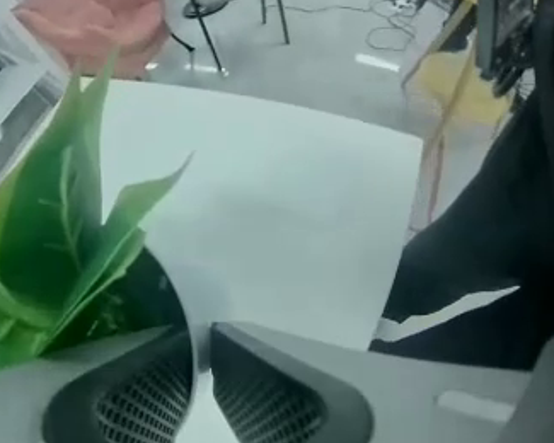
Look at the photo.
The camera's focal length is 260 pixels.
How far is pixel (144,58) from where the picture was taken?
roughly 111.8cm

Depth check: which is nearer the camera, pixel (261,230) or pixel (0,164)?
pixel (261,230)

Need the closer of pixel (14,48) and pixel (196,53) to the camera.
pixel (14,48)

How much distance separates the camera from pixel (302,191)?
roughly 26.7cm

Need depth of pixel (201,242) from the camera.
roughly 25.7cm

